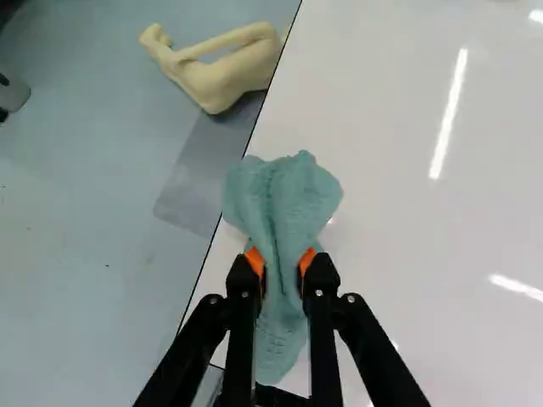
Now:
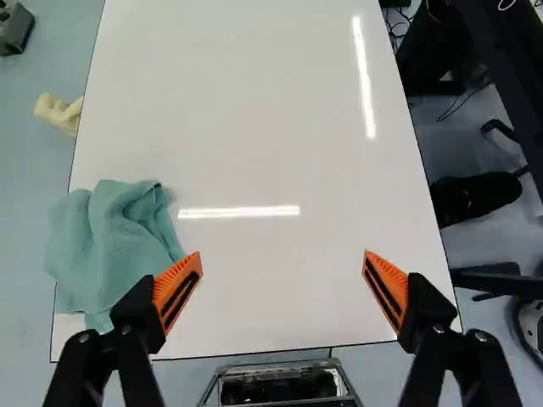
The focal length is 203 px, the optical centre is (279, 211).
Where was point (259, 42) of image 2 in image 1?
[480, 82]
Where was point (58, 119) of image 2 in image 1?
[165, 57]
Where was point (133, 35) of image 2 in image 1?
[344, 19]
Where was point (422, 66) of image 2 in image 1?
out of view
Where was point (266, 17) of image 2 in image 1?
[492, 57]
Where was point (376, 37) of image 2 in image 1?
out of view
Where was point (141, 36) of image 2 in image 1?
[353, 23]
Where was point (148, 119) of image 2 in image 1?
[343, 125]
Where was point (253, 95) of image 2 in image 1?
[462, 140]
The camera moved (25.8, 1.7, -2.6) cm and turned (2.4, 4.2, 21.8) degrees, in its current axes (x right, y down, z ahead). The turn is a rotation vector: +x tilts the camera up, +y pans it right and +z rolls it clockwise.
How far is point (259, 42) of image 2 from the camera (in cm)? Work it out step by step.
In image 1: (480, 82)
Lens distortion: too large to triangulate
Depth by eye ≈ 39.8 cm
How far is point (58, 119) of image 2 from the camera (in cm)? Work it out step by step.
In image 1: (165, 57)
Lens distortion: too large to triangulate
Depth by eye ≈ 102.9 cm
